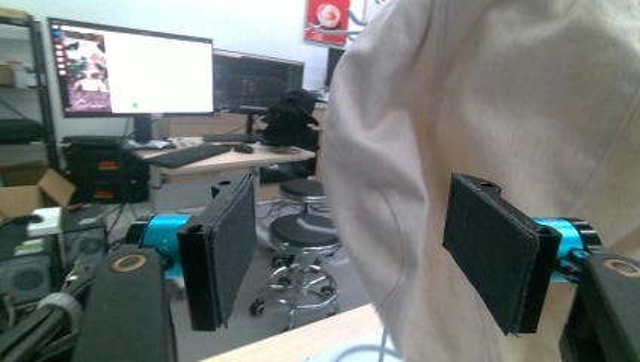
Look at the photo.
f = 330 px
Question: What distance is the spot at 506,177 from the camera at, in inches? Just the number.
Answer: 6.9

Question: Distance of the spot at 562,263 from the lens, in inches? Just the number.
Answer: 2.9

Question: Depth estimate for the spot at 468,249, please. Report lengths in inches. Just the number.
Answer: 3.7

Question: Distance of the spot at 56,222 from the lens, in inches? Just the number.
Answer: 48.9

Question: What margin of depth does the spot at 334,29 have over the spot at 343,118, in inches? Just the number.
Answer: 115.9

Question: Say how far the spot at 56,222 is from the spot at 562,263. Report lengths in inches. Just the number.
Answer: 62.4

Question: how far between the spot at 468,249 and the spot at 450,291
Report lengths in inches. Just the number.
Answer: 4.3

